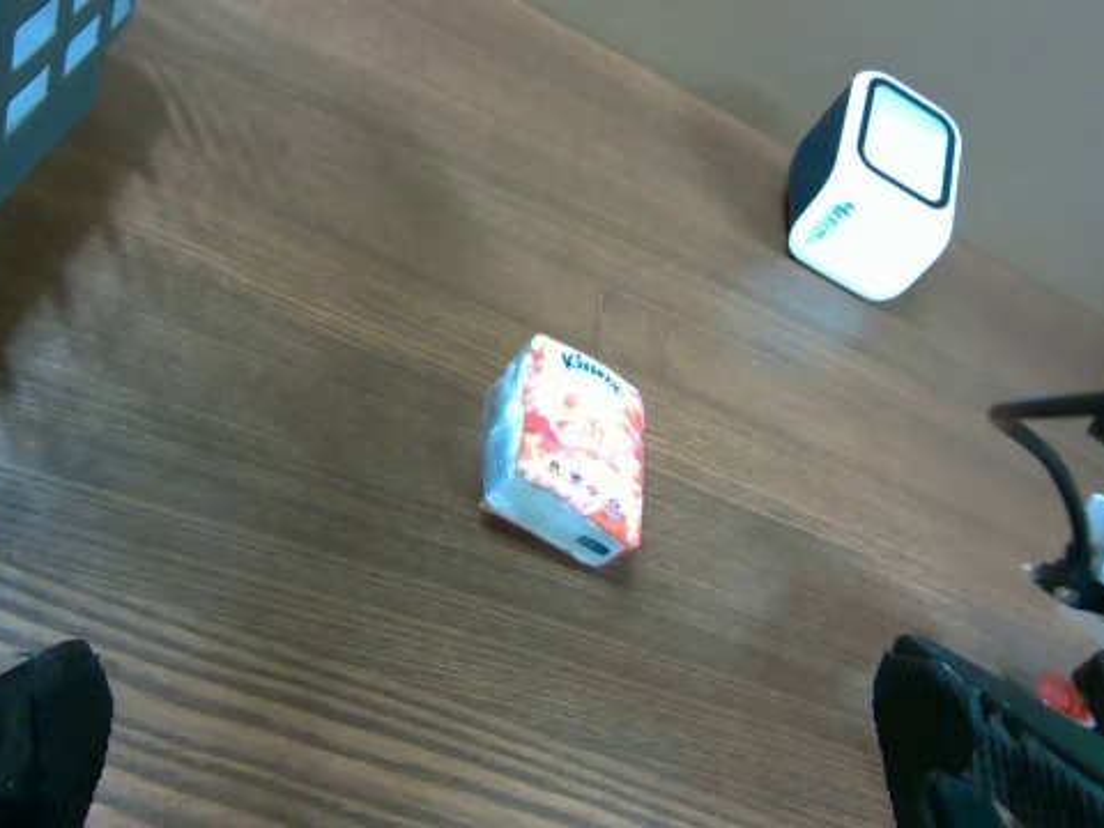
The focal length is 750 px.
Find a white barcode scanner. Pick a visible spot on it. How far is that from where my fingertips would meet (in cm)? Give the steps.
Where the fingertips would meet: pixel (488, 679), depth ≈ 9.5 cm
White barcode scanner: pixel (875, 164), depth ≈ 45.0 cm
Ahead = object depth - fingertip depth = 45.0 - 9.5 = 35.5 cm
Right of the fingertips ≈ 23.1 cm
Down from the fingertips ≈ -18.6 cm
Total distance = sqrt(ahead^2 + right^2 + down^2) = sqrt(35.5^2 + 23.1^2 + (-18.6)^2) = 46.3 cm
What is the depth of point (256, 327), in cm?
26.9
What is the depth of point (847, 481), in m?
0.365
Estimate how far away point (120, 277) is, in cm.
25.8
